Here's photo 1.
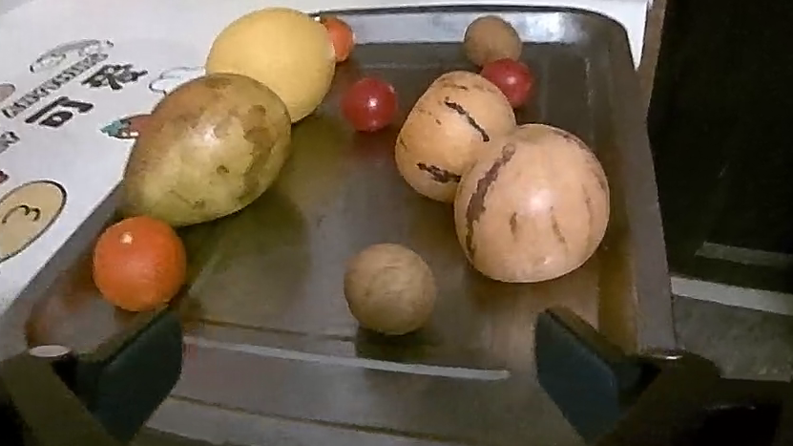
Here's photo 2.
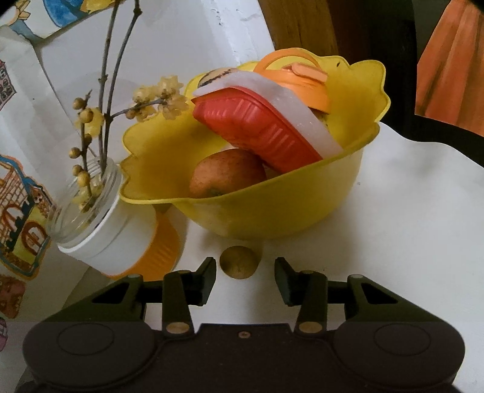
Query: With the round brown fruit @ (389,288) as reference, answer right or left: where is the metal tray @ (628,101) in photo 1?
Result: right
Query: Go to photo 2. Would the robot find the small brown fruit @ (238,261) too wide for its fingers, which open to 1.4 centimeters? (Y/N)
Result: Y
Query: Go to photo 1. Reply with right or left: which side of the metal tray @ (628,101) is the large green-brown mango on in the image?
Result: left
